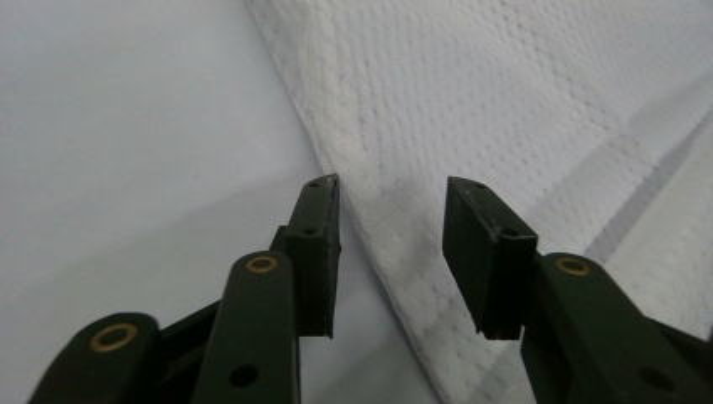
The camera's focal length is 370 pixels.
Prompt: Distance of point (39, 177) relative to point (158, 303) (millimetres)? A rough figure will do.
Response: 49 millimeters

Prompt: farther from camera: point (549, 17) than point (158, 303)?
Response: yes

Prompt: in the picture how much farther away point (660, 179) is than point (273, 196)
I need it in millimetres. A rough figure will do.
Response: 53 millimeters

